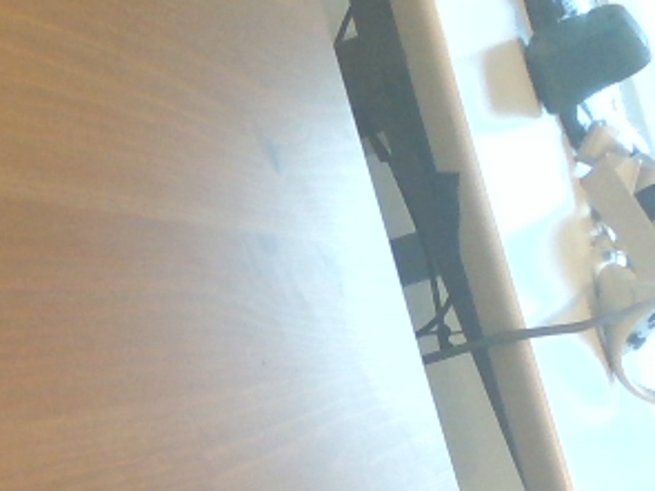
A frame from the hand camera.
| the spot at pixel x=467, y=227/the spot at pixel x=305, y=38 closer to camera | The spot at pixel x=305, y=38 |
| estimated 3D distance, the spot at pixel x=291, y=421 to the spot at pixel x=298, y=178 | 10.6 cm |
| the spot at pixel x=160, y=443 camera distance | 30.6 cm |
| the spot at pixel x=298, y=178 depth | 46.6 cm |
